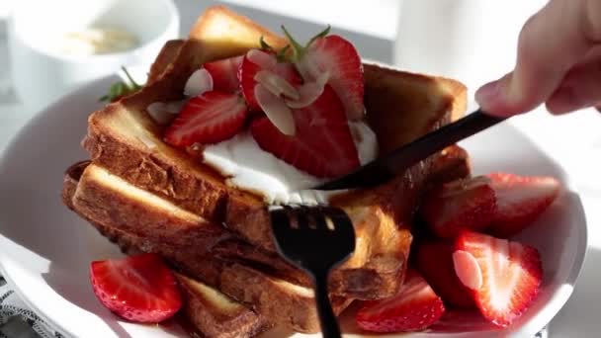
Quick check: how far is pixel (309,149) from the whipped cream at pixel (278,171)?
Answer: About 13 millimetres.
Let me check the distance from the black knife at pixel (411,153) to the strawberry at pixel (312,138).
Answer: About 36 millimetres.
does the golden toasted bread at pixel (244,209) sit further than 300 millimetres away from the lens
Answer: Yes.
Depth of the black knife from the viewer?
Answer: About 491 millimetres.
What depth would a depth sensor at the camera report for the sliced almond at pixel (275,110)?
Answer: About 506 millimetres.
